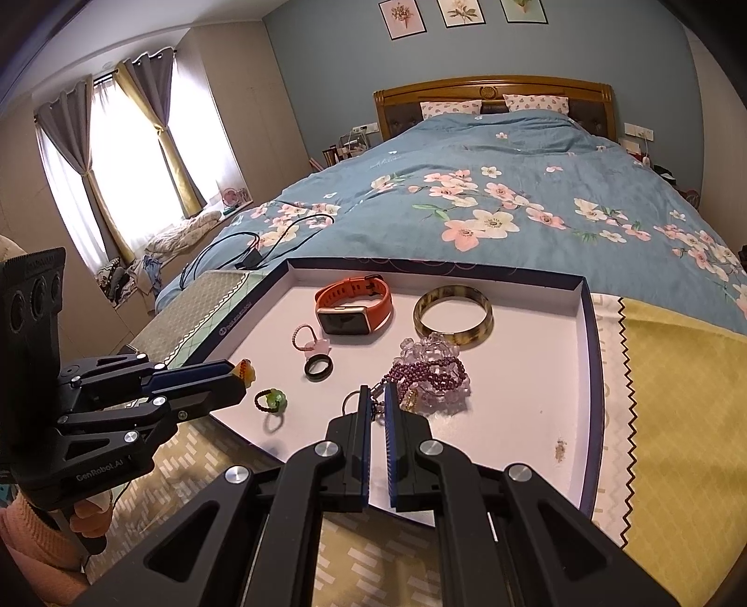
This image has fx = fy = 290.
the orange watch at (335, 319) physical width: 2.4 in
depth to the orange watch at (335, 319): 8.9 in
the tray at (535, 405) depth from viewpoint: 5.9 in
